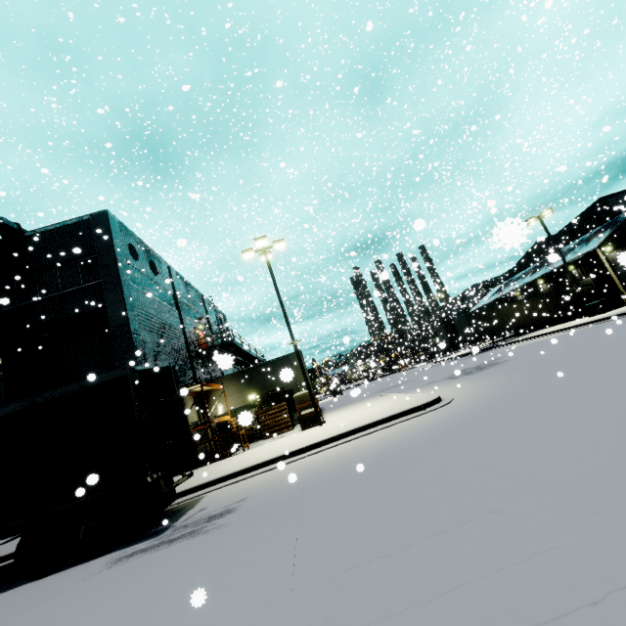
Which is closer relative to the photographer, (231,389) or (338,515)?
(338,515)

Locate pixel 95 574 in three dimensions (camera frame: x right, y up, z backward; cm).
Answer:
(-409, -491, -588)

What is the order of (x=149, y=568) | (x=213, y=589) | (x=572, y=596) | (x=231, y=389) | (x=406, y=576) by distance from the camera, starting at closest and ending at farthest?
(x=572, y=596) < (x=406, y=576) < (x=213, y=589) < (x=149, y=568) < (x=231, y=389)

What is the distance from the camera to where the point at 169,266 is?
25.6 m

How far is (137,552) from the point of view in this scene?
6.37 m

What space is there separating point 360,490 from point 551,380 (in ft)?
23.1

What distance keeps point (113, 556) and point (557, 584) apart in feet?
26.6

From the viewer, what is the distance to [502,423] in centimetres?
650

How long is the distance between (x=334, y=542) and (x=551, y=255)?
5944 millimetres

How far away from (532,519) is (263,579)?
9.80 feet

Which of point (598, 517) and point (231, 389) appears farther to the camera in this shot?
point (231, 389)

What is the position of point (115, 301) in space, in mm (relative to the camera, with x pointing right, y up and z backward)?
(-10370, 592, -16469)

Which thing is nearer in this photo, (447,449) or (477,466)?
(477,466)

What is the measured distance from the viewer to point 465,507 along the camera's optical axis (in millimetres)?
3699

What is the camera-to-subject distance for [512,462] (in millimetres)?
4484

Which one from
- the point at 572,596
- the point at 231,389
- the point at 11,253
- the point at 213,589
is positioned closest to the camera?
the point at 572,596

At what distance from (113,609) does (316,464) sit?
5208 millimetres

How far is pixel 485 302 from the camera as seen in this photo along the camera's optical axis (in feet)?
152

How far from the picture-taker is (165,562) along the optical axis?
17.2ft

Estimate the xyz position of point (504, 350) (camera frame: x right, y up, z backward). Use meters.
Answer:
(15.99, -3.15, -26.17)

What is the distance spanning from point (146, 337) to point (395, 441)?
609 inches

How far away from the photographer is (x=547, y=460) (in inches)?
164

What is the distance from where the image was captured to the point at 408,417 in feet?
34.4
